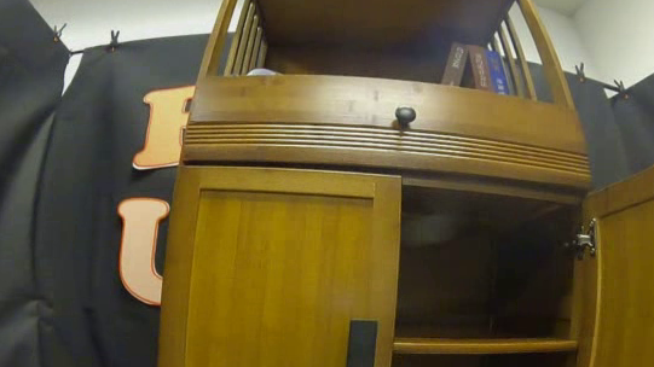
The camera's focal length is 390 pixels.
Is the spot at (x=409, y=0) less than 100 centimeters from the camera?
Yes.

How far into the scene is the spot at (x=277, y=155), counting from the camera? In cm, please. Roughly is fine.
Roughly 49 centimeters.

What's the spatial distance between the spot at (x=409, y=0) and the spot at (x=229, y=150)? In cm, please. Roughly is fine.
Roughly 64 centimeters.

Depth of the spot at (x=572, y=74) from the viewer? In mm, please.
Roughly 1216 millimeters.

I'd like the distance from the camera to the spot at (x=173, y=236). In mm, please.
Roughly 443 millimeters.

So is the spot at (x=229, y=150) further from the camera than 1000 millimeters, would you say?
No.

